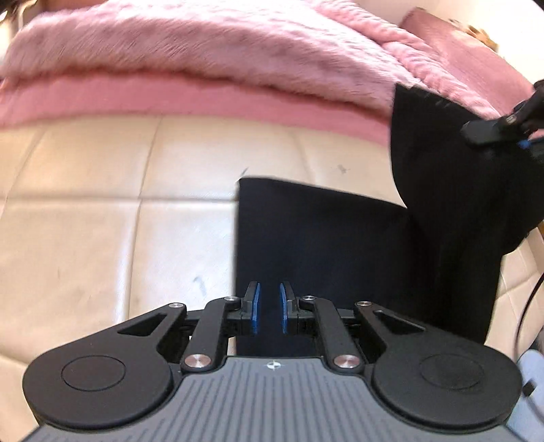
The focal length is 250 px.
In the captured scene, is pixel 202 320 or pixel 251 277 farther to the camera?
pixel 251 277

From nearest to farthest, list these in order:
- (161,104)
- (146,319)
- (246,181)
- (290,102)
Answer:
1. (146,319)
2. (246,181)
3. (161,104)
4. (290,102)

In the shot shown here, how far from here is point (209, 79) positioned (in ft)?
1.142

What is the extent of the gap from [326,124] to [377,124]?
0.132m

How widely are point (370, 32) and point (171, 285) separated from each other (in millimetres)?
1592

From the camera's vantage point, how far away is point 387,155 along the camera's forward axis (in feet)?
1.335

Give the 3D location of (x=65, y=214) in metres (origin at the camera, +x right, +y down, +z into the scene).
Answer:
(-0.210, -0.013, 0.194)

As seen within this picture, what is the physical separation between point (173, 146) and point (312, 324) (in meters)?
0.269

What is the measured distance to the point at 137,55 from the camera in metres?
0.280

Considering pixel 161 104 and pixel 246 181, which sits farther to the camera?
pixel 161 104

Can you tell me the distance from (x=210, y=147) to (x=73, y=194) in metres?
0.174

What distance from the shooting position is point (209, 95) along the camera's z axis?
346 mm

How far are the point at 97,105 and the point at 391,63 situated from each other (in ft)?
3.154

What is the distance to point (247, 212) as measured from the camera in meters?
0.244

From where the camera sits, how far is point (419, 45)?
88.5cm

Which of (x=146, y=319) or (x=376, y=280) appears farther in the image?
(x=376, y=280)

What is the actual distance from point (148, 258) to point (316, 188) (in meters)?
0.187

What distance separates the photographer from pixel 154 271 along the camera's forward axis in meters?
0.196

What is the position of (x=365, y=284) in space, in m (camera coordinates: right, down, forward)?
(0.086, 0.053, 0.218)

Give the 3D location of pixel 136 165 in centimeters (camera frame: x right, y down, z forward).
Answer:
(-15.3, -7.0, 25.1)

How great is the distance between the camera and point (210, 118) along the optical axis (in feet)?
1.092

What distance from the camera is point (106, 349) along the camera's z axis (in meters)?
0.057

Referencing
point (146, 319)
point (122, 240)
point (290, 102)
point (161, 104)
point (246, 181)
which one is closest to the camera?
point (146, 319)
